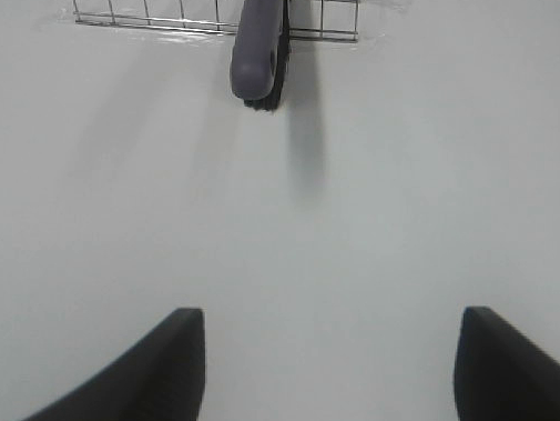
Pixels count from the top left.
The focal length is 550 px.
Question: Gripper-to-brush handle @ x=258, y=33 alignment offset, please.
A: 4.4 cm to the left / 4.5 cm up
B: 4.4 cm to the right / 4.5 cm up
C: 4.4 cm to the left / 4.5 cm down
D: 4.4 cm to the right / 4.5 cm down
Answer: A

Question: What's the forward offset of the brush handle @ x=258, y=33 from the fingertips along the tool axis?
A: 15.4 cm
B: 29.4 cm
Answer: B

